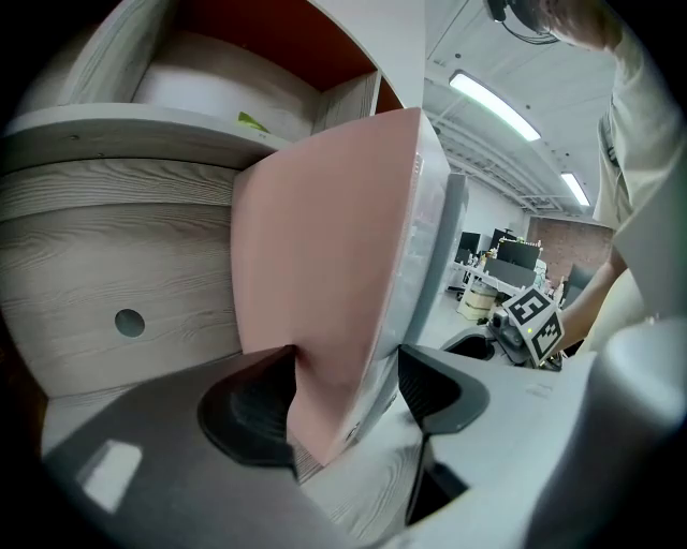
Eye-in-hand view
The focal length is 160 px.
1. The surface at x=360, y=334 is how far from the camera?
[A] 6.4 centimeters
[B] 3.6 centimeters
A
2. How far do you reckon the surface at x=360, y=334 is from the surface at x=214, y=264?
[A] 25.7 centimeters
[B] 42.1 centimeters
A
3. What's the depth to the surface at x=479, y=173?
[A] 437.6 centimeters
[B] 746.6 centimeters
[C] 1273.9 centimeters
[D] 256.4 centimeters
D
4. camera-to-surface at x=454, y=327 minus camera-to-surface at x=214, y=264?
[A] 213.9 centimeters
[B] 150.8 centimeters
B
